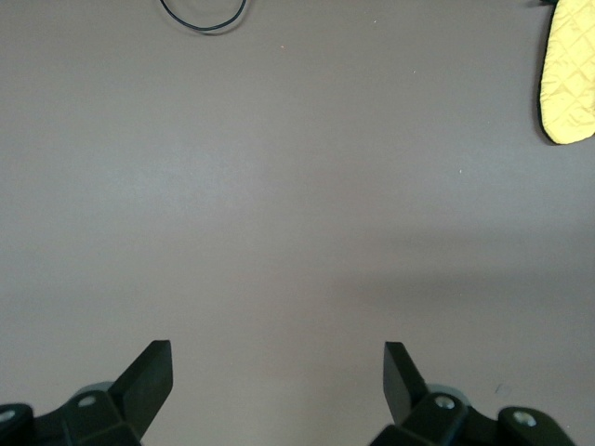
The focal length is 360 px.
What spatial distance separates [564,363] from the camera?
1.997 ft

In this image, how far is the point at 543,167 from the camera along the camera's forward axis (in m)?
0.589

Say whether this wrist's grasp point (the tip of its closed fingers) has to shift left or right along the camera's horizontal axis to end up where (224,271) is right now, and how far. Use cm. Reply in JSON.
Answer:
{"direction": "left", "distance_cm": 11.6}

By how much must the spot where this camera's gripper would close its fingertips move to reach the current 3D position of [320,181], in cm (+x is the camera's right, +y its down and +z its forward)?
(4.3, -13.7, 42.7)

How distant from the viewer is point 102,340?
0.610 meters

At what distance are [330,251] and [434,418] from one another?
0.497 m

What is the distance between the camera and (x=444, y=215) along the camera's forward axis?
0.594 m

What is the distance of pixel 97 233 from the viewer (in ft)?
1.965

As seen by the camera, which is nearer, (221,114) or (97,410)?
(97,410)

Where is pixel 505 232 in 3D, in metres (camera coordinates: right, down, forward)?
(0.341, 0.009, 0.595)

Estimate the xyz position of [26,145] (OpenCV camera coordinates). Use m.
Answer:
(-0.453, -0.135, 0.590)

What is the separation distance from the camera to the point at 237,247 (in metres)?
0.599

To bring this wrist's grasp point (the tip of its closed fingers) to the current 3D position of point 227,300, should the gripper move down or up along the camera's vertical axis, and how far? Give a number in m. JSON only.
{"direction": "down", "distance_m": 0.061}

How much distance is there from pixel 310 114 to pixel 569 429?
694 mm

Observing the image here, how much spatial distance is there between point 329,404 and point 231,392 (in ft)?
0.559

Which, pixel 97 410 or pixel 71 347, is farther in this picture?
pixel 71 347

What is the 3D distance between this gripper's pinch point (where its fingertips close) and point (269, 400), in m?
0.510

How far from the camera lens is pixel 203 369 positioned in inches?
24.12

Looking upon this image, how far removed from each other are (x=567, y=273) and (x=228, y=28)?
2.270 feet

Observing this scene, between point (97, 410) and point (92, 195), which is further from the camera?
point (92, 195)

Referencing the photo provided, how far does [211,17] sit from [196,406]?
25.61 inches

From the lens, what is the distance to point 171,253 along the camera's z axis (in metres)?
0.600

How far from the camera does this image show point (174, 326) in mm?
608

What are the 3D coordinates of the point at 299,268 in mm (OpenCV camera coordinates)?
(-1, 70, 600)

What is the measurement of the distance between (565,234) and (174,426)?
2.429 ft
